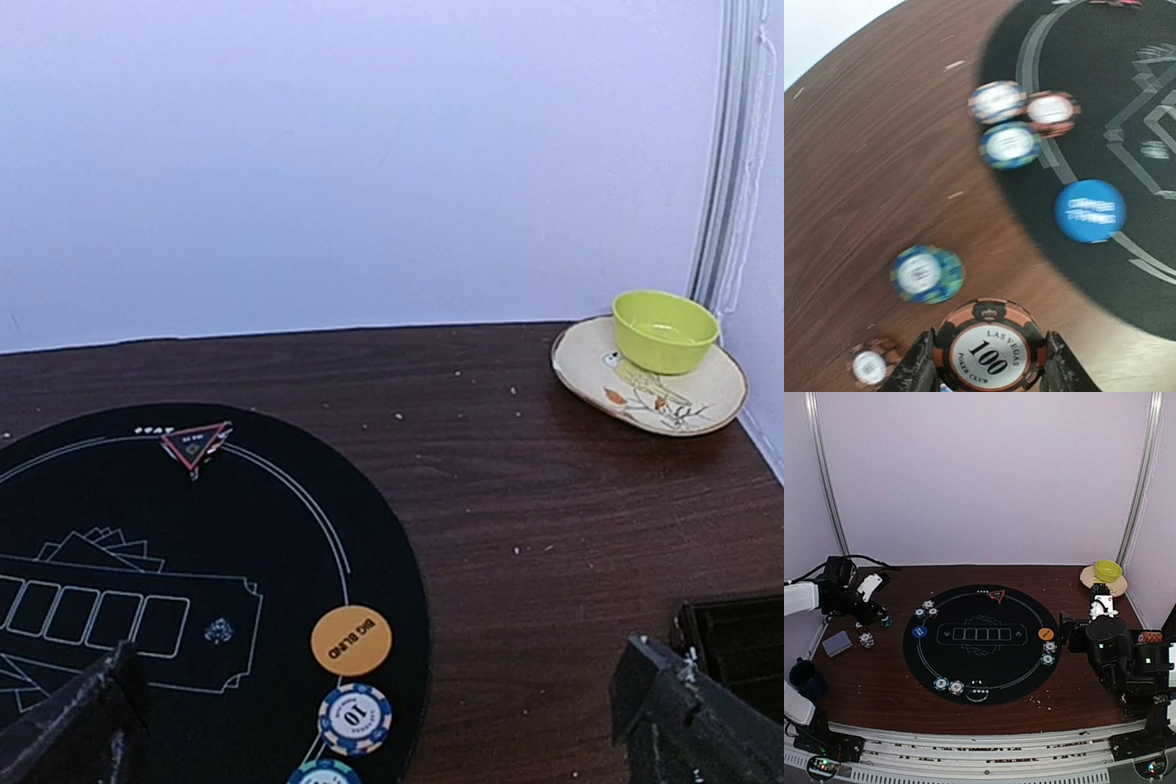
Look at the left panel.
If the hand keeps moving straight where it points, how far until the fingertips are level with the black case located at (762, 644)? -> Approximately 4.4 inches.
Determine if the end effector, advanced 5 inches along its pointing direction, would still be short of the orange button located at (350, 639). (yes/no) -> Yes.
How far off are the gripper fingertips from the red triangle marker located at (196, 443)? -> Approximately 16.2 inches.
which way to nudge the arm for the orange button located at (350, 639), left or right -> Left.
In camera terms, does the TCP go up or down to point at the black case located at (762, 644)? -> Down.
